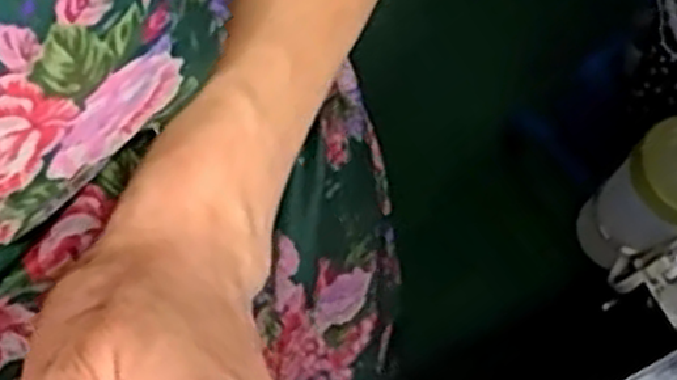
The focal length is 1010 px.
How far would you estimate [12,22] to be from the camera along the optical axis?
0.693 ft

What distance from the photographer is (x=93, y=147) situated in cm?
26.5

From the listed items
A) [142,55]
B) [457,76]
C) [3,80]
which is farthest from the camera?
[457,76]

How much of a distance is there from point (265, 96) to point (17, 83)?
9.8 centimetres

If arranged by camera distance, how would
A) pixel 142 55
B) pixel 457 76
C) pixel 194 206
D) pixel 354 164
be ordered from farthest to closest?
pixel 457 76, pixel 354 164, pixel 194 206, pixel 142 55

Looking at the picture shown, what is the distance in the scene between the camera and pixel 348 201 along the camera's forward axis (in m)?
0.512

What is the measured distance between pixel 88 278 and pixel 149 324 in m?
0.029

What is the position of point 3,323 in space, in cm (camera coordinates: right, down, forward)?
(-11.1, 4.4, 33.7)

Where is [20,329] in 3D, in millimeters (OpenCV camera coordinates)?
(-107, 47, 340)

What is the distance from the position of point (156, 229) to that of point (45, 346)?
0.163 ft

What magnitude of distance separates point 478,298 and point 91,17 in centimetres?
138.4

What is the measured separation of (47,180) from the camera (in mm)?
261

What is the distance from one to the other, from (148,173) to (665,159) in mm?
453

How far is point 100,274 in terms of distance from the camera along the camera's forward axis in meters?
0.267

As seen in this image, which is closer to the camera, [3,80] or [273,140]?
[3,80]

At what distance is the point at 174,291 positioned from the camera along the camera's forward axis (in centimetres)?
26.0

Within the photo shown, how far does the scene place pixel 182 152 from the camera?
0.295m

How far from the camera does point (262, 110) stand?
0.308 meters

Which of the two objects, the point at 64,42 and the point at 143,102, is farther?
the point at 143,102

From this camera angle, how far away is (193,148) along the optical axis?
0.970 ft

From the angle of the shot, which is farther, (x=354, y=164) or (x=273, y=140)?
(x=354, y=164)

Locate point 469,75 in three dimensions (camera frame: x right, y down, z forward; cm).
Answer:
(20.4, -17.8, 157.2)

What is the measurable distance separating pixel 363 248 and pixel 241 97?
0.246 metres
